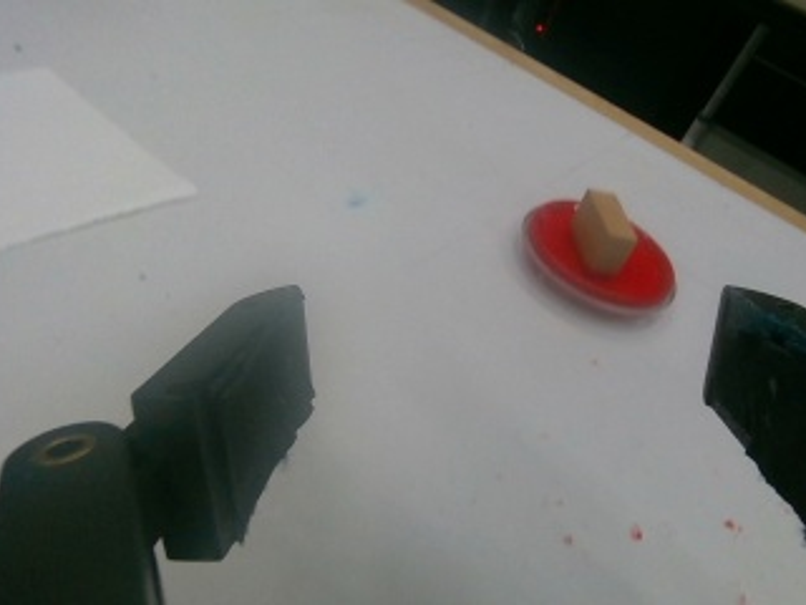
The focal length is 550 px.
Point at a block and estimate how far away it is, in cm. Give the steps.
Pixel: (603, 230)
Edges: (578, 245), (626, 217)
Apparent size = sqrt((626 - 578)**2 + (245 - 217)**2) = 56 px
Actual size ~ 2.4 cm
Distance = focal length * actual size / apparent size = 550 * 2.4 / 56 = 23.6 cm
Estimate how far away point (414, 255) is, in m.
0.241
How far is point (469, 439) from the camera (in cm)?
18.2
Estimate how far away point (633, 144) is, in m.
0.421
